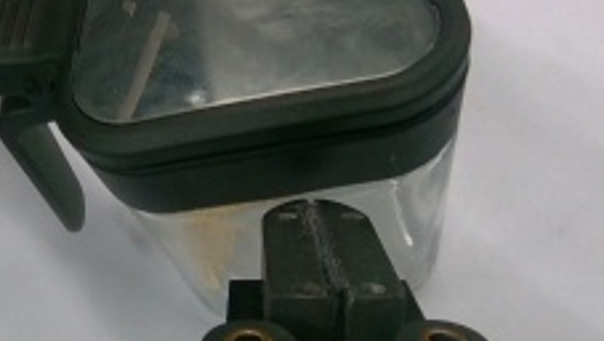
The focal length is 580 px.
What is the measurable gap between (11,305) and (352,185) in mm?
135

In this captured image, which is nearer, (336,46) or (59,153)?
(336,46)

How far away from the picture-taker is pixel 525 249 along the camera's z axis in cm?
16.6

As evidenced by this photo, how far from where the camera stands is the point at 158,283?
6.92 inches

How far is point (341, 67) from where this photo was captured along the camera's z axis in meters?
0.11

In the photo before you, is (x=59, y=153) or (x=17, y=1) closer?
(x=17, y=1)

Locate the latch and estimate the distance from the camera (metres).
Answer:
[41,153], 0.154 metres

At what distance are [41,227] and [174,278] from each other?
5.6 centimetres

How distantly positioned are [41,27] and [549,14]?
17.1 centimetres

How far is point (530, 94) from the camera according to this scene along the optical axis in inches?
7.75

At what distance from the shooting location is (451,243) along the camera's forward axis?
17.0 cm

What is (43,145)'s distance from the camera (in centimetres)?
15.4

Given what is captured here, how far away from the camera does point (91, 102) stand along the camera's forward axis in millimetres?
108

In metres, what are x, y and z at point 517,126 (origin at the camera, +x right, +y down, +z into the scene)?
(0.068, -0.014, 0.190)

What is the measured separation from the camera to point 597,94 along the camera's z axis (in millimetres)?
193

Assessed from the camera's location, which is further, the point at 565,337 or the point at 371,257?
the point at 565,337

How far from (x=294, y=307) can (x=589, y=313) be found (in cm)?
11.2

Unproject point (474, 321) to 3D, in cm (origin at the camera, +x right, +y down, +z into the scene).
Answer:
(4.6, 4.1, 15.6)
